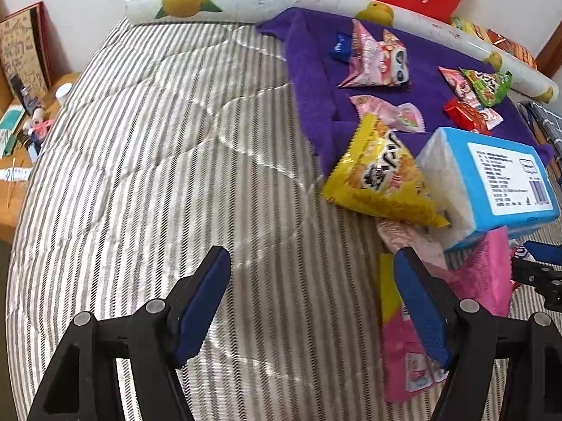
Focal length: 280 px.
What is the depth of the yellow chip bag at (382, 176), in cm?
19.4
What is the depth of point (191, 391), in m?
0.115
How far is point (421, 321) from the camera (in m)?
0.079
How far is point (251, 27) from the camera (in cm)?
31.2
